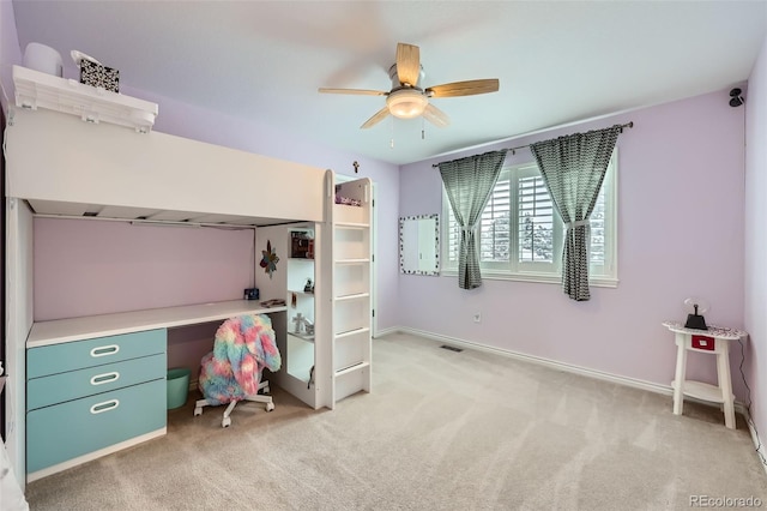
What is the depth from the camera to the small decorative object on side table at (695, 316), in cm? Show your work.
Edge pixels: (693, 300), (693, 329)
True size across the view ≈ 22.8 cm
Size in pixels = 329 - 300 = 29 px
Focal length ≈ 320 px
Distance = focal length · true size / size in pixels = 320 · 22.8 / 29 = 251.6 cm
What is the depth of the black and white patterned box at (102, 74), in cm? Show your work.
Edge pixels: (79, 69), (119, 81)
True size across the view ≈ 20.3 cm
Size in pixels = √((119 - 79)² + (81 - 69)²) = 42 px
Distance = focal length · true size / size in pixels = 320 · 20.3 / 42 = 154.7 cm
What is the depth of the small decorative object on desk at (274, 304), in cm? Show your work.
Edge pixels: (260, 304), (285, 301)
True size across the view ≈ 22.6 cm
Size in pixels = √((285 - 260)² + (304 - 301)²) = 25 px
Distance = focal length · true size / size in pixels = 320 · 22.6 / 25 = 289.3 cm
